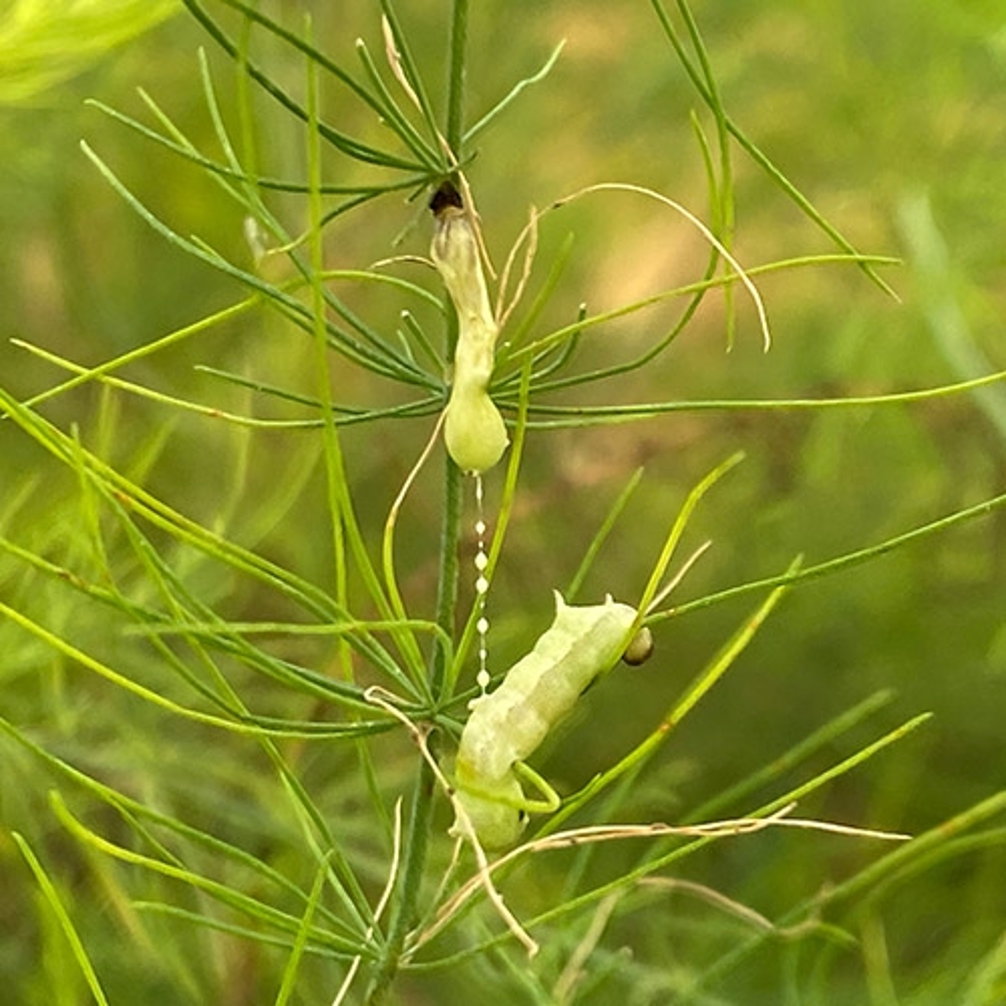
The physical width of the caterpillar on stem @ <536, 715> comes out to 5 millimeters.
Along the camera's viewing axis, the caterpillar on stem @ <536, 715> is 170 millimeters out.
